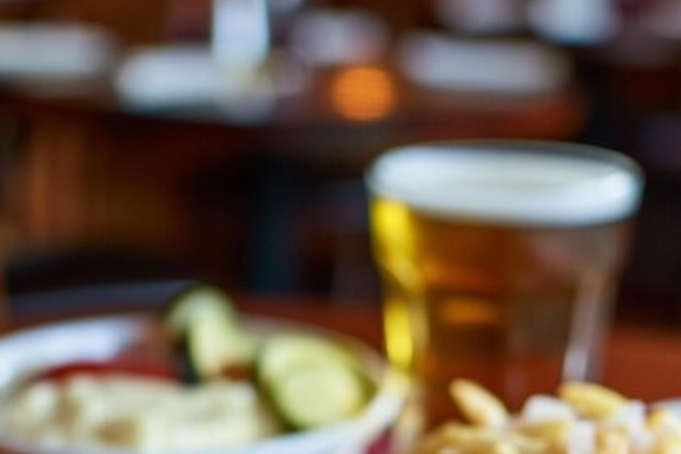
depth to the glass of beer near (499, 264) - 61.4 cm
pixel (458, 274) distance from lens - 62.1 cm
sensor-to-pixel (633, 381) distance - 66.7 cm
